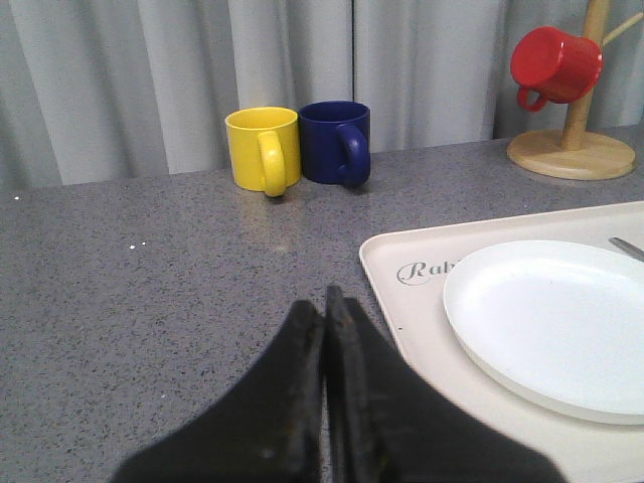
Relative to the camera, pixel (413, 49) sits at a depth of 64.4 centimeters.
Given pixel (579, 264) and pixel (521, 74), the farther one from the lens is pixel (521, 74).
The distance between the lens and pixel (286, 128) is 57.5 centimeters.
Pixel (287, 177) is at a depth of 60.1 centimeters.
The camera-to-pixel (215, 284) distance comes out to 43.9 centimeters.
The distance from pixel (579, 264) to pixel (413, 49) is 35.7 centimeters.
